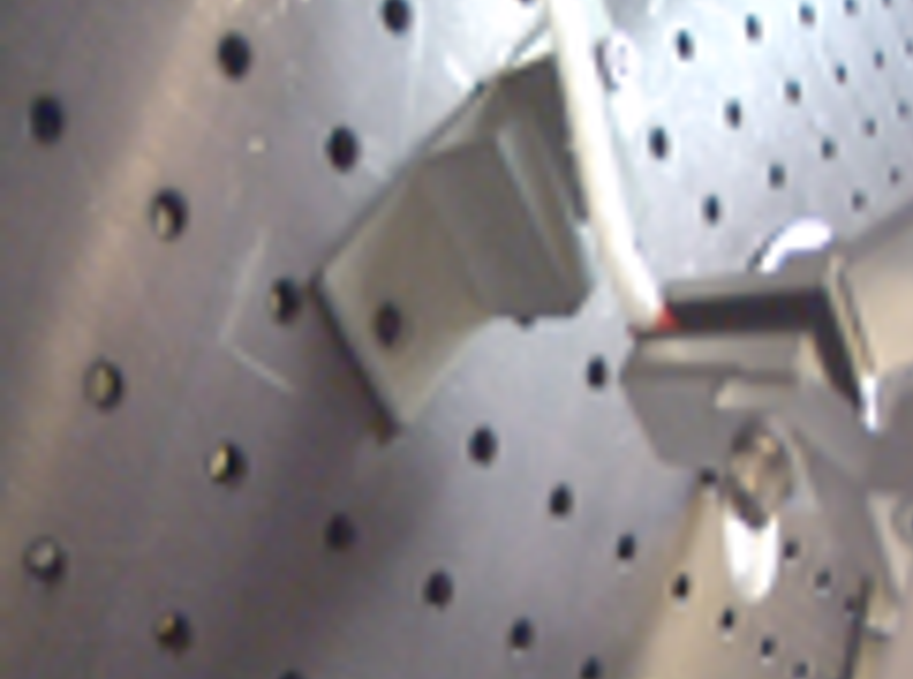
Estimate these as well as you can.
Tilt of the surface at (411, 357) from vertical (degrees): 87°
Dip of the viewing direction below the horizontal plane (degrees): 56°
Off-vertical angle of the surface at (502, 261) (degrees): 2°
